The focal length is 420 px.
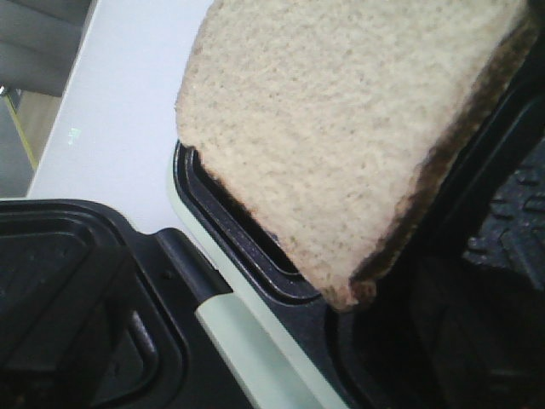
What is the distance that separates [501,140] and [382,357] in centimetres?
7.8

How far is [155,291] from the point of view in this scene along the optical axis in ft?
0.582

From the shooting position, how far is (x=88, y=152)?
1.449 ft

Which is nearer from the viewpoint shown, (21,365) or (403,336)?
(21,365)

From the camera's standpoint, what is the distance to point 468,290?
0.088m

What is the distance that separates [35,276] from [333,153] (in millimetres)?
124

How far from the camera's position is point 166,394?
14.0 cm

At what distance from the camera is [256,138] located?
167 mm

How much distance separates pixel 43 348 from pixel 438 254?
0.107 m

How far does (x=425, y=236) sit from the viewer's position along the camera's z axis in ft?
0.433

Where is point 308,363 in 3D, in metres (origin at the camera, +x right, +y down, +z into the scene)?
(0.013, 0.066, 0.155)

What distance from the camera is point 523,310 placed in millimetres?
80

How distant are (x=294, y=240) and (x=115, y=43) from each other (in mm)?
374

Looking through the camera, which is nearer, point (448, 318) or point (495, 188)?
point (448, 318)

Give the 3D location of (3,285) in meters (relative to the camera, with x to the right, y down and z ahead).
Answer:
(-0.099, 0.037, 0.155)

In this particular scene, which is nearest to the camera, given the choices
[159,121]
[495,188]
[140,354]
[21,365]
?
[21,365]

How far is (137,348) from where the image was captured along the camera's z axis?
0.499ft

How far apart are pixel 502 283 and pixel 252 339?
0.104 meters

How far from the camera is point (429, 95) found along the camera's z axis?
118 millimetres

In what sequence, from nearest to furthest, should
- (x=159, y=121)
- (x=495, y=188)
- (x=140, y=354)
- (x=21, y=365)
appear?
(x=21, y=365), (x=495, y=188), (x=140, y=354), (x=159, y=121)

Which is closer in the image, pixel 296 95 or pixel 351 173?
pixel 351 173

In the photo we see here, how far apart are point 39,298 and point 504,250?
0.382ft

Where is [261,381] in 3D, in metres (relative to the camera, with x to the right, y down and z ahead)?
(-0.004, 0.071, 0.152)
